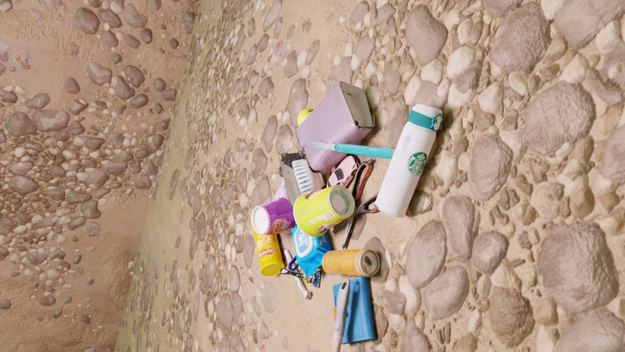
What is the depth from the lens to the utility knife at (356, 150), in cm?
101.8
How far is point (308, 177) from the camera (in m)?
1.151
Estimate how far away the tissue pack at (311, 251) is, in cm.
114.1
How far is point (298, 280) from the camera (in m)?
1.222
